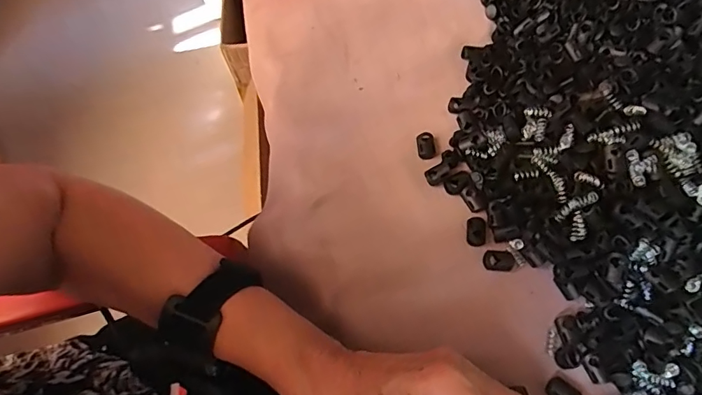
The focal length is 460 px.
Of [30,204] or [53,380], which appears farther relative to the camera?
[53,380]

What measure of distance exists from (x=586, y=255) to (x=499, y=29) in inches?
8.09

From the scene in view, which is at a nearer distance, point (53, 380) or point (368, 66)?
point (53, 380)

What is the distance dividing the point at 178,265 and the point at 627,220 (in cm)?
29.1

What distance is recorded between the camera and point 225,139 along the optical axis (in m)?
0.948

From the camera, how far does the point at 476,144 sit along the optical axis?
35.1cm

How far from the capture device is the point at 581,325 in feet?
1.005

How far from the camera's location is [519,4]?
1.323ft

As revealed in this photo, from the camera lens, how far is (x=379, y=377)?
242 millimetres

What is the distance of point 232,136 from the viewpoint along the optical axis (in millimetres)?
934

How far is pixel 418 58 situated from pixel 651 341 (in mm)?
271

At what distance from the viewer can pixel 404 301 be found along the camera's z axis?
31.6 cm

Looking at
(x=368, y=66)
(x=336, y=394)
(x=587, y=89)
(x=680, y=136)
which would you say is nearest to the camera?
(x=336, y=394)

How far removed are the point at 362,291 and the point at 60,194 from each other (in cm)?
20.7

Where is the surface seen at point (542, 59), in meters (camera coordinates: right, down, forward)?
(0.155, -0.112, 0.371)

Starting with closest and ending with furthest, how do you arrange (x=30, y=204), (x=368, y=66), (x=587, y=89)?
(x=30, y=204)
(x=587, y=89)
(x=368, y=66)

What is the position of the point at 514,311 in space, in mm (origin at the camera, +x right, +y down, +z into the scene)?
(112, 78, 314)

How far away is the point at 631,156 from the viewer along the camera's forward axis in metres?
0.298

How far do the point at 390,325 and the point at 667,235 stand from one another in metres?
0.192

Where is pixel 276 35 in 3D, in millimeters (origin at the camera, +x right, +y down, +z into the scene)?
(-65, -143, 402)

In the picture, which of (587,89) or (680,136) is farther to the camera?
(587,89)

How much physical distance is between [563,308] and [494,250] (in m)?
0.060

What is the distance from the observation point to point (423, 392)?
228 millimetres
